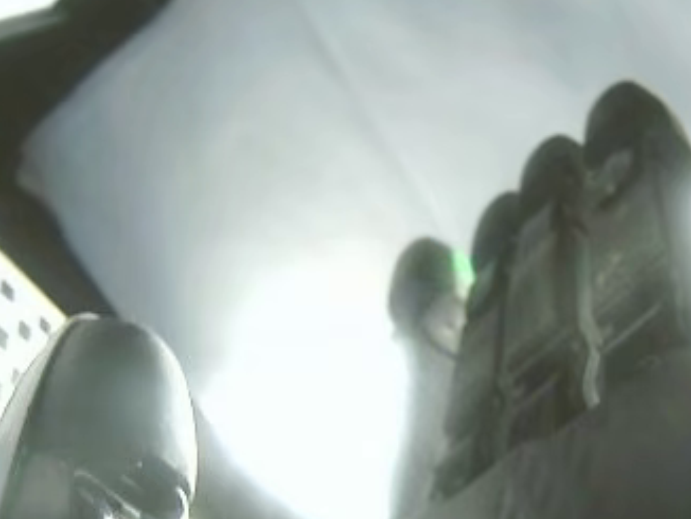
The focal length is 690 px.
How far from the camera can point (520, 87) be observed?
290 millimetres

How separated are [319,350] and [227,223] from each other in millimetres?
91

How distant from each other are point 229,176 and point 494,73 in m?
0.17

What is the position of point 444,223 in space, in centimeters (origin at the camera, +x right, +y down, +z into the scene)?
(4.7, -1.7, 33.9)

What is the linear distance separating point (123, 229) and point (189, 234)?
0.188 ft

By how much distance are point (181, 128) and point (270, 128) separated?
60 mm

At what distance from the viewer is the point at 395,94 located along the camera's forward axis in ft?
1.06

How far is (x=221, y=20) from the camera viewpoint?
357 millimetres

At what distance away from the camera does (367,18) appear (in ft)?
1.03

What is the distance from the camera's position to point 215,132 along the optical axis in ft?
1.29

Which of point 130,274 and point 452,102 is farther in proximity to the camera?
point 130,274

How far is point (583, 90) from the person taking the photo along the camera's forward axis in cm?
27.5

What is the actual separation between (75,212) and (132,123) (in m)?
0.10

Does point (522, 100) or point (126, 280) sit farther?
point (126, 280)

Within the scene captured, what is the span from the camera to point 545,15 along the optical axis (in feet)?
0.89

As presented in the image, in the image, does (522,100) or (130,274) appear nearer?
(522,100)

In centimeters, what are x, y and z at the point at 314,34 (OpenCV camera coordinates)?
(-1.2, -9.8, 33.3)

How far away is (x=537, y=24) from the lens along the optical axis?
27.5cm

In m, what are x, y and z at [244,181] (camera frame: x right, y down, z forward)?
(-0.053, -0.041, 0.397)

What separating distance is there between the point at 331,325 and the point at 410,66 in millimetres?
161

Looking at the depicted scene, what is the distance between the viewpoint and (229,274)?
44.1 centimetres
